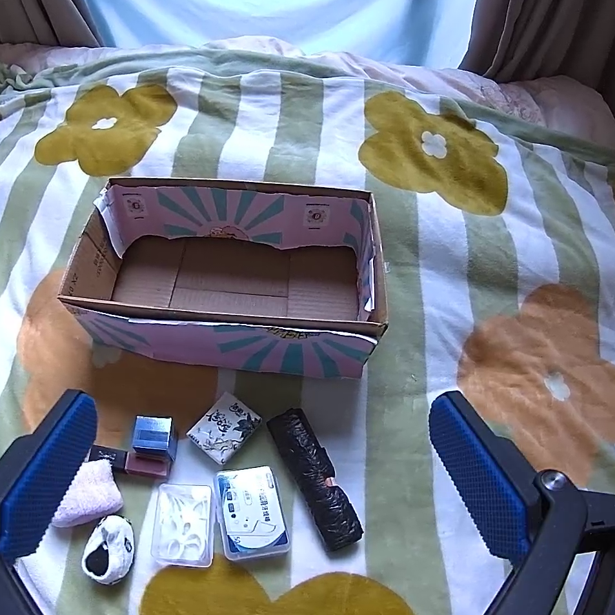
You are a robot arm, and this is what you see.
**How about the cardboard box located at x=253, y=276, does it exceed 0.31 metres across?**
Nope.

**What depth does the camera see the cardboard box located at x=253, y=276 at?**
0.48 metres.

